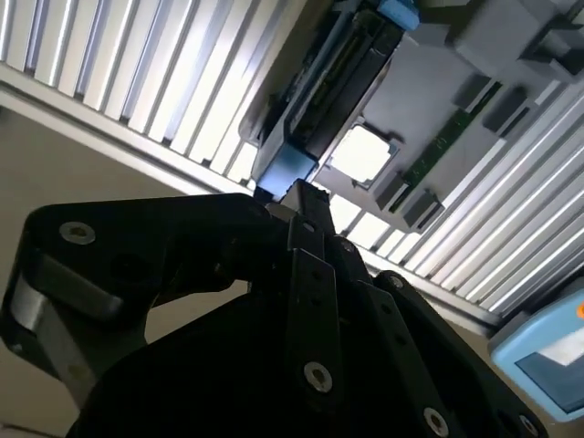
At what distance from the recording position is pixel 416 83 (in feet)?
0.989

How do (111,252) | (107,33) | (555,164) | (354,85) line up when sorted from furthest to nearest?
(555,164), (107,33), (354,85), (111,252)

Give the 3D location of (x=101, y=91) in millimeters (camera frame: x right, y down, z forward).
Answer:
(-168, -111, 318)

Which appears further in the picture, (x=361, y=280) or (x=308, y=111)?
(x=308, y=111)

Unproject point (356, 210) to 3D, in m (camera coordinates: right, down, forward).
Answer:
(0.068, -0.007, 0.372)

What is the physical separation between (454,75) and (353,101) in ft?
0.599

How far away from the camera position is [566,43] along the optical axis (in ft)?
0.855

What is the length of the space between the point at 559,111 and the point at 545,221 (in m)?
0.117

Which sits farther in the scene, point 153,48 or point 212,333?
point 153,48

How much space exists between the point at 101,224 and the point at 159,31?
0.270m

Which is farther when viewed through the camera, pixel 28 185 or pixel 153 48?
pixel 28 185

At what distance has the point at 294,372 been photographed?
6.4cm

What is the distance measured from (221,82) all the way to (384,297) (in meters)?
0.267

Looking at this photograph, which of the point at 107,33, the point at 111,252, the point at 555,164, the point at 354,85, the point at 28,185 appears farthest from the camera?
the point at 28,185

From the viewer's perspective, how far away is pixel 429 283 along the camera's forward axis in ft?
1.378

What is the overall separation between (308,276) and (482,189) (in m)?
0.326

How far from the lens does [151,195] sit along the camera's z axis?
37.3 cm

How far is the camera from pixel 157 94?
1.044 ft

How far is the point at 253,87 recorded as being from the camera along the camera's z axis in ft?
1.025

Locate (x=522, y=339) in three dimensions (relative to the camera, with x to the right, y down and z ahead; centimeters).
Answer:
(26.7, 14.1, 41.1)

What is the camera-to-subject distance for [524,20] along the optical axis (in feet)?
0.512

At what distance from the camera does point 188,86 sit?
12.35 inches

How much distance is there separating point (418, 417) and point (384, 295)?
3.9cm
